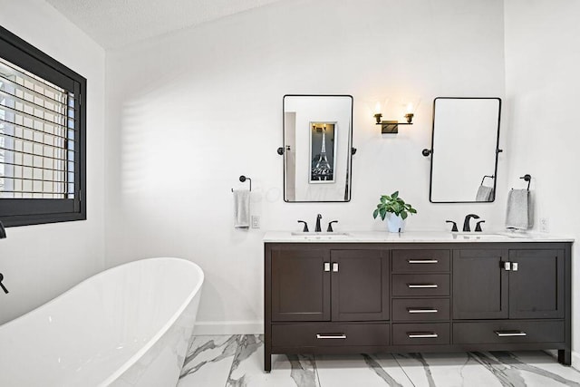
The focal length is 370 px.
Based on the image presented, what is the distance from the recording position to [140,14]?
281cm

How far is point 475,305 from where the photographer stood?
2.58m

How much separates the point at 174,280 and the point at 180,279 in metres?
0.07

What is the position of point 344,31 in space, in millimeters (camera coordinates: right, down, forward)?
(475, -1405, 3232)

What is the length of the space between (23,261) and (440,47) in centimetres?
350

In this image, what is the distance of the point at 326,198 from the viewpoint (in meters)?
3.18

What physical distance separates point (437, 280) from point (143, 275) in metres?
2.09

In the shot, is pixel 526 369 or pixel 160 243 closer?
pixel 526 369

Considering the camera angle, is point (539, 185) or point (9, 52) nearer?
point (9, 52)

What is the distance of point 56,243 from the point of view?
2.52 meters

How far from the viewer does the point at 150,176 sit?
318cm

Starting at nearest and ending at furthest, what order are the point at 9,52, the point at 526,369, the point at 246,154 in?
the point at 9,52
the point at 526,369
the point at 246,154

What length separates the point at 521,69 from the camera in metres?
3.07

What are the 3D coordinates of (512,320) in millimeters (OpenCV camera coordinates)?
(1538, 877, 2580)

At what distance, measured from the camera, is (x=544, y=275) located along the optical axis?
259cm

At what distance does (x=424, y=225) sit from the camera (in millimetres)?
3223

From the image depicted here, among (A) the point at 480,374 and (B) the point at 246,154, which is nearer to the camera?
(A) the point at 480,374

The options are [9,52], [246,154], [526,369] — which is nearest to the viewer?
[9,52]

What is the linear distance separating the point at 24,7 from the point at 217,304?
2.45m

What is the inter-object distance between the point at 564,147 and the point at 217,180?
2.63m

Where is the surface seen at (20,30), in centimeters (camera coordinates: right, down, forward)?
(-156, -94, 216)

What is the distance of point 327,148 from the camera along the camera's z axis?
315 centimetres

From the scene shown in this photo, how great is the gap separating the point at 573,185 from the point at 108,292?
3231 mm
